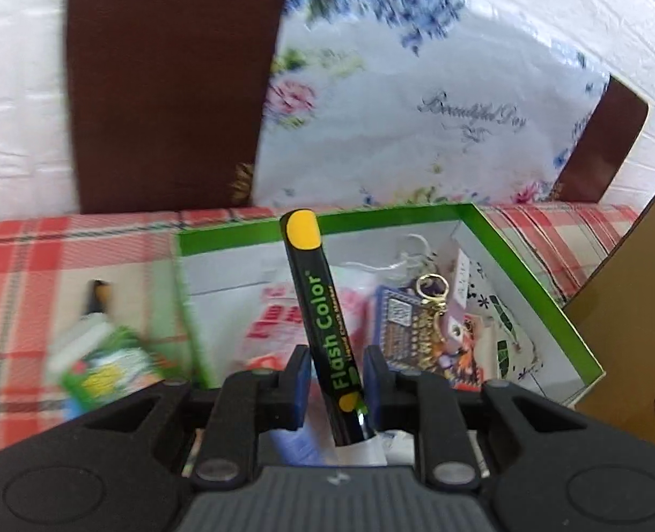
- the surface at column 537, row 378 camera distance: 30.8 cm
- the surface at column 160, row 165 depth from viewpoint: 32.1 cm
- the surface at column 264, row 345/the surface at column 254, row 119 closer to camera: the surface at column 264, row 345
- distance camera to the surface at column 313, row 175: 38.7 cm
- camera distance difference the surface at column 389, row 49 vs the surface at column 34, row 79: 7.8 cm
